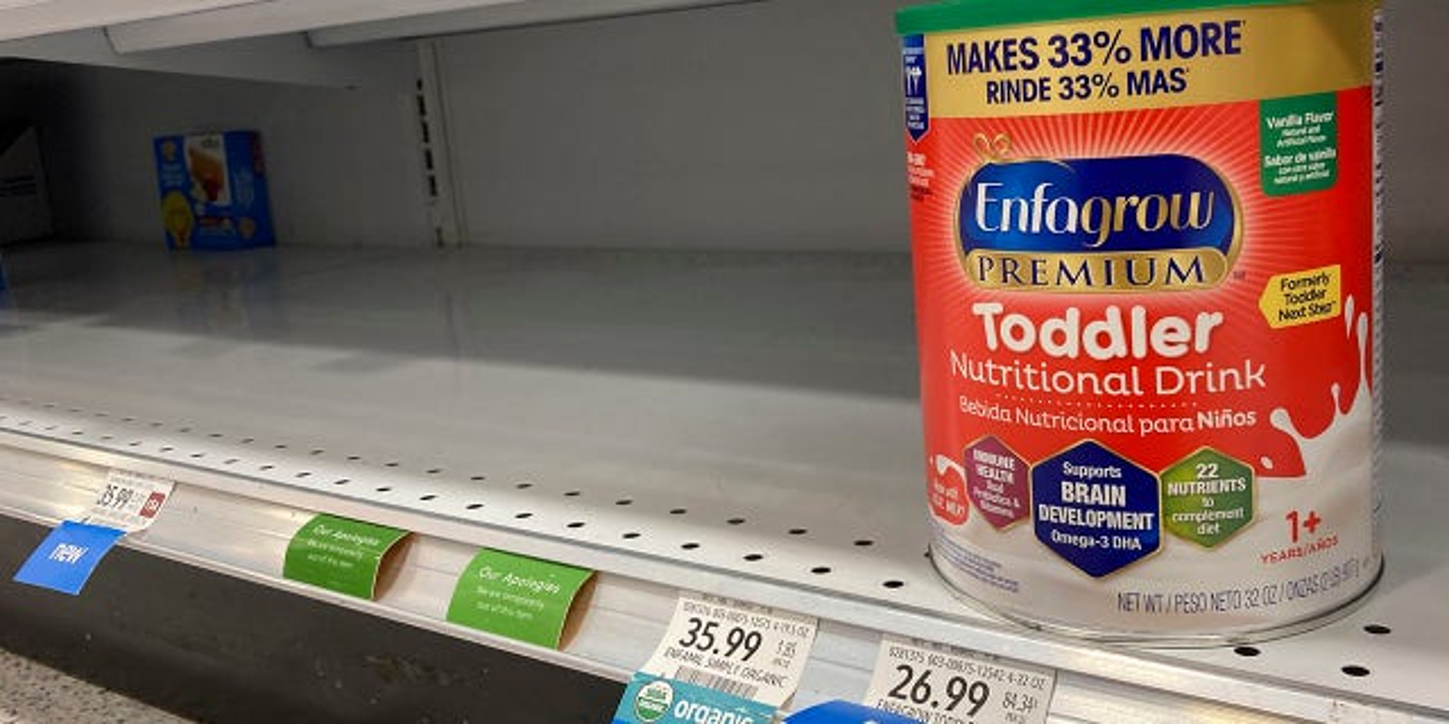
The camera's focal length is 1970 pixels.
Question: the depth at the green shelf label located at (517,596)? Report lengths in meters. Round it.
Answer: I'd say 0.66 meters.

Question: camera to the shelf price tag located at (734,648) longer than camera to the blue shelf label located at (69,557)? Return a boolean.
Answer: False

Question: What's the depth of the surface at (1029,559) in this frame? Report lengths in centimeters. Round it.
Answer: Roughly 55 centimeters.

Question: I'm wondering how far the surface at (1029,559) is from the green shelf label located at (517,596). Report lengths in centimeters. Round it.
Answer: It's about 19 centimeters.

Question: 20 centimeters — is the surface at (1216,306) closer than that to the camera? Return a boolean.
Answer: False

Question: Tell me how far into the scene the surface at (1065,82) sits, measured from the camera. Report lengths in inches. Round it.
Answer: Close to 20 inches.

